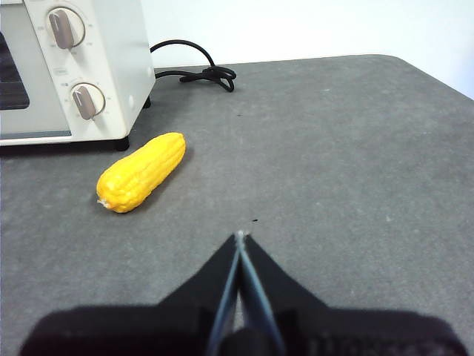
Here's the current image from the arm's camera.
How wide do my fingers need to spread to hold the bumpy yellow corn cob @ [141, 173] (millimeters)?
43 mm

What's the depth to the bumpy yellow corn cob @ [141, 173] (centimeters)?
32.6 cm

